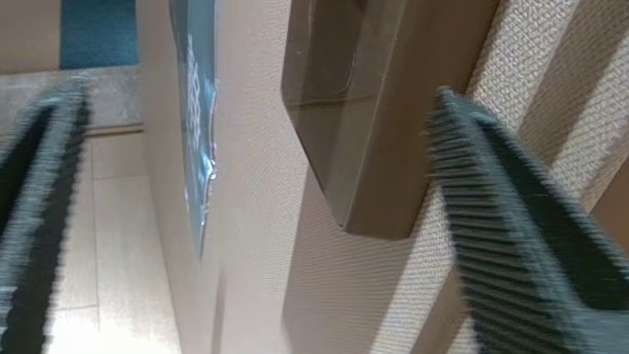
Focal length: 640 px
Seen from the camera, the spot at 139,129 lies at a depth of 140.1cm.
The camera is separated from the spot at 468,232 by 10.8cm.
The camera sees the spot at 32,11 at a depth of 166.4cm.
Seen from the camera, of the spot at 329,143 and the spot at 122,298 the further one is the spot at 122,298.
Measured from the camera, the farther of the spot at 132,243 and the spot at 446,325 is the spot at 132,243.
